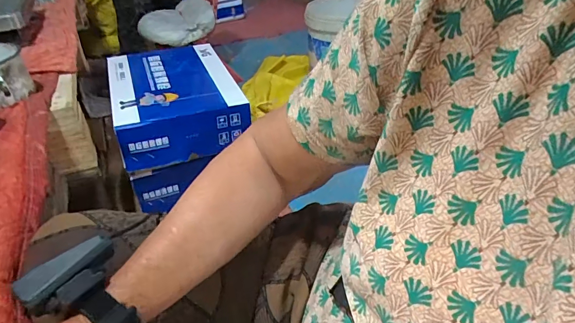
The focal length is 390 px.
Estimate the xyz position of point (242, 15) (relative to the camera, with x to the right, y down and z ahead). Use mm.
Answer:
(-306, -990, 2615)

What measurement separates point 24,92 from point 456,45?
2.314 ft

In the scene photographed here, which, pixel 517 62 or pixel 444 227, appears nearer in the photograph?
pixel 517 62

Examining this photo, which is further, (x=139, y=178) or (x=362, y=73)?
(x=139, y=178)

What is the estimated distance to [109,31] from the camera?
6.959 ft

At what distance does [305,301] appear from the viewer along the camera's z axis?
0.401m

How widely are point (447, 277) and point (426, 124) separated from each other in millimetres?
97

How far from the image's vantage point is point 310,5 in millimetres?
1601

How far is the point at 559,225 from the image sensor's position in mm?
188

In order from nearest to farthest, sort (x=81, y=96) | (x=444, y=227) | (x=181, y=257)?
(x=444, y=227)
(x=181, y=257)
(x=81, y=96)

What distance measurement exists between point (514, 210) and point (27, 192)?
0.558 meters

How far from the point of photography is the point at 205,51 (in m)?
1.108

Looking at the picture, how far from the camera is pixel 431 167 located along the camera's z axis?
0.251 m

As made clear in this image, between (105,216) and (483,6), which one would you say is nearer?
(483,6)

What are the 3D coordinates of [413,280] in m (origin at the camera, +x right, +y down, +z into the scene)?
(0.080, 0.076, 0.246)

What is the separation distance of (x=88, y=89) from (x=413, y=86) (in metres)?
1.866

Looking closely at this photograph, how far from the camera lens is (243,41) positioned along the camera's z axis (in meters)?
2.293

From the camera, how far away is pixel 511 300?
0.206 metres

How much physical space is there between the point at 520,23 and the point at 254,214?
0.266 metres

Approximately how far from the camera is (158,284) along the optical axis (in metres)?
0.313

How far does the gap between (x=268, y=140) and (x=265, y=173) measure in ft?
0.106

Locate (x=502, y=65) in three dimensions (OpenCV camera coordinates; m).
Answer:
(0.120, -0.054, 0.215)

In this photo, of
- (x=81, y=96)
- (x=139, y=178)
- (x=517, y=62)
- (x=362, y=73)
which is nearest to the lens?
(x=517, y=62)
